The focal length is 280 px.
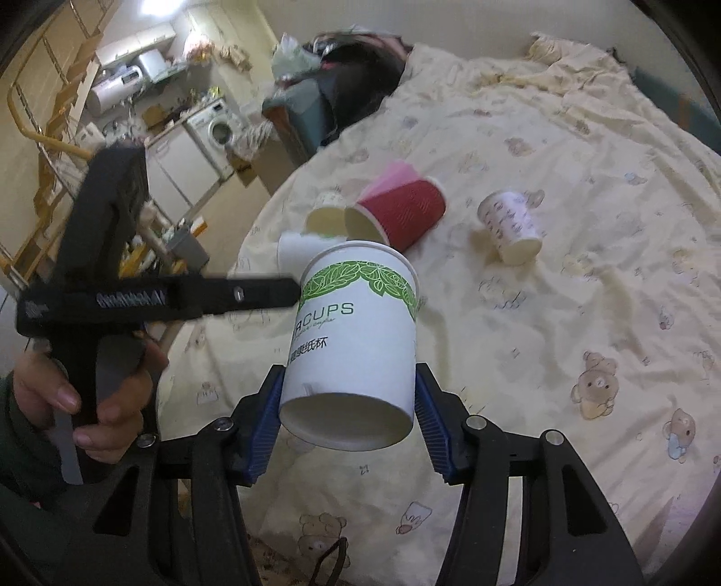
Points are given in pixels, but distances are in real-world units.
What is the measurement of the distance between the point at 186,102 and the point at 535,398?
350.7cm

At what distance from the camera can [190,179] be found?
6.914 feet

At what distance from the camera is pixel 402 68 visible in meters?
0.858

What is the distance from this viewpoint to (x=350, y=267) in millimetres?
116

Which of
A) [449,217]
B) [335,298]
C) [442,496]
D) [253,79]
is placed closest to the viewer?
[335,298]

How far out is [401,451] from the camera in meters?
0.203

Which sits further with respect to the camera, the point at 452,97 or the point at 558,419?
the point at 452,97

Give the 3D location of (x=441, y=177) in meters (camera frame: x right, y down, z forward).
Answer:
(0.154, -0.203, 0.414)

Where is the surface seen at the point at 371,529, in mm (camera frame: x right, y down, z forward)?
(18, 186, 167)

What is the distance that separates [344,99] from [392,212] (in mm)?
606

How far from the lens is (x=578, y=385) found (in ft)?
0.589

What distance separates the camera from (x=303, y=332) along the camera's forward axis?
10.1 centimetres

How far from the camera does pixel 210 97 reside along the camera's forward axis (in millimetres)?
2084

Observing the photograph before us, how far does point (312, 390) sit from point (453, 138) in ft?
1.904

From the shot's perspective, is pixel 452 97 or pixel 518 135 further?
pixel 452 97

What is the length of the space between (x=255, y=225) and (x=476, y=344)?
365 mm

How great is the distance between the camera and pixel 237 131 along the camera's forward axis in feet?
7.761

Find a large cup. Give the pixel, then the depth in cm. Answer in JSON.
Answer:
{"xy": [355, 342], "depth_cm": 9.1}
